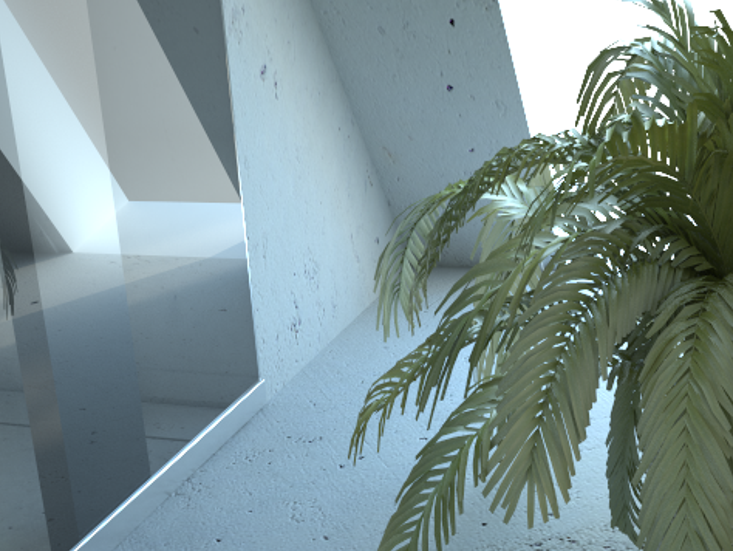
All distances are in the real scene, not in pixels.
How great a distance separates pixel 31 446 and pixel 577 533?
0.90m

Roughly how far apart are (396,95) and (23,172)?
136 cm

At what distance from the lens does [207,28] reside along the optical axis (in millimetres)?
2599

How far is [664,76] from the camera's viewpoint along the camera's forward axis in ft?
6.33

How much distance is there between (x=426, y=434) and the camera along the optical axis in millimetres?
2702

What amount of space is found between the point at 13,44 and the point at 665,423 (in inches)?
42.5

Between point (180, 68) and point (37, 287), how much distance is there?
591mm

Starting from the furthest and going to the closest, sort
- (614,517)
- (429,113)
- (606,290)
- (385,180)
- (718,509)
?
(385,180)
(429,113)
(614,517)
(606,290)
(718,509)

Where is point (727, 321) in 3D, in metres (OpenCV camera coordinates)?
(0.44, 0.06, 1.68)

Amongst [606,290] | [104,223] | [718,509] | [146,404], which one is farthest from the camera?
[146,404]

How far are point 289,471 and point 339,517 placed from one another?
0.23 metres

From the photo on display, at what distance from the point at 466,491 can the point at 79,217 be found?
2.75ft

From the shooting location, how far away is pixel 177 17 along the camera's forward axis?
2484mm

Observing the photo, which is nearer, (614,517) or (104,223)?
(614,517)

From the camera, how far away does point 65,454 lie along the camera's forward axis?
217cm

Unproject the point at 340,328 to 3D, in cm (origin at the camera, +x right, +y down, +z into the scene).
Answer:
(-6, 13, 331)

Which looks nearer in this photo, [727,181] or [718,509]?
[718,509]

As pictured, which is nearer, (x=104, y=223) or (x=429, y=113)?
(x=104, y=223)

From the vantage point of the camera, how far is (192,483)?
2551 millimetres

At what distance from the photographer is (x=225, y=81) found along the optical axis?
268 cm

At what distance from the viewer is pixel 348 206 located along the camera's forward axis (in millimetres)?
3332

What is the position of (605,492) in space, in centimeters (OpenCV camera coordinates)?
(42, 38, 241)

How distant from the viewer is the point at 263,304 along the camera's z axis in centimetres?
288
